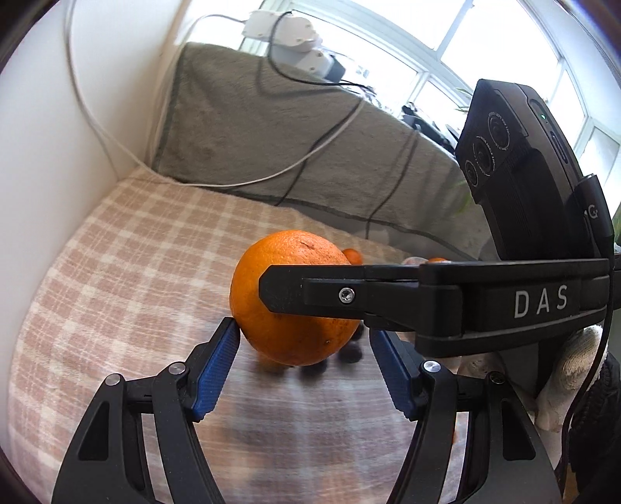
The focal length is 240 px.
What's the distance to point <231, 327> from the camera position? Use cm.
10.5 cm, roughly.
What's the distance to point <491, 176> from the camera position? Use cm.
9.3 cm, roughly.
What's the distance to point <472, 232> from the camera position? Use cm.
40.1 cm, roughly.
